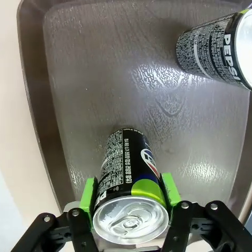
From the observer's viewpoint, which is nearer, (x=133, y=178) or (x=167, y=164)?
(x=133, y=178)

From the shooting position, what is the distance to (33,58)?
17.0cm

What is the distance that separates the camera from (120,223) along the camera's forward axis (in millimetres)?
117

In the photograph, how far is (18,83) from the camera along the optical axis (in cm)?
19.2

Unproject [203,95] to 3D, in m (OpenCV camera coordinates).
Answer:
(0.092, -0.036, 0.211)

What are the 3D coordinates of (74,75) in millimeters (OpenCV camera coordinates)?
(-54, -54, 193)

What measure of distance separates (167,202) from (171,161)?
123 mm

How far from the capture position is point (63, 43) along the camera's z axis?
0.180 m

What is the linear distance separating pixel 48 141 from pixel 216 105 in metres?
0.204

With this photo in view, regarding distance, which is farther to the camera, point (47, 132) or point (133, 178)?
point (47, 132)

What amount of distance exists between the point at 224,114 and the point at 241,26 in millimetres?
161

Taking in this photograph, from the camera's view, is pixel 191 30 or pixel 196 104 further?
pixel 196 104

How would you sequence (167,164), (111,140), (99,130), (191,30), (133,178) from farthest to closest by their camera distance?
1. (167,164)
2. (99,130)
3. (111,140)
4. (191,30)
5. (133,178)

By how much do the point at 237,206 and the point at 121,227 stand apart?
254 mm

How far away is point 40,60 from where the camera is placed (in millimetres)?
177

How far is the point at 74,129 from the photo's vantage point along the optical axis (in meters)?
0.215

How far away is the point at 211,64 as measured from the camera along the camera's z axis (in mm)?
118

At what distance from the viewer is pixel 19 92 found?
0.196 m

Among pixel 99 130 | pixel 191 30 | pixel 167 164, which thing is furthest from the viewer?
pixel 167 164

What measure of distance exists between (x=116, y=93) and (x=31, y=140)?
12.1 cm

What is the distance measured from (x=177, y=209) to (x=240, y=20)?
0.371 ft

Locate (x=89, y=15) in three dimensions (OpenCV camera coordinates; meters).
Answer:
(-0.036, -0.114, 0.172)

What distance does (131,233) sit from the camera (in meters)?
0.121
